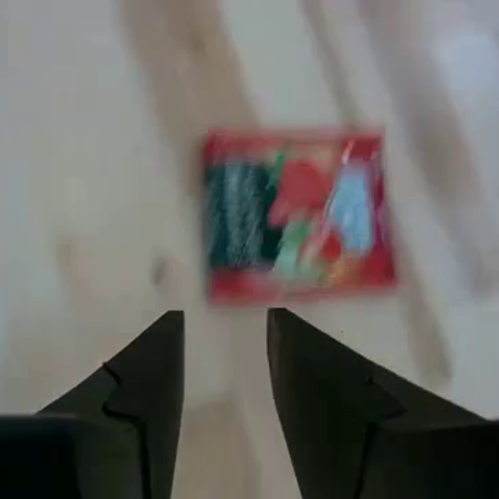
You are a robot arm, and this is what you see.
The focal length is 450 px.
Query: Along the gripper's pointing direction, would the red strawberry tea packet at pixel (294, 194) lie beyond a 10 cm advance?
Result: nope
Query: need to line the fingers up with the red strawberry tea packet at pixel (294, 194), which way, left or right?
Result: Looks like right.
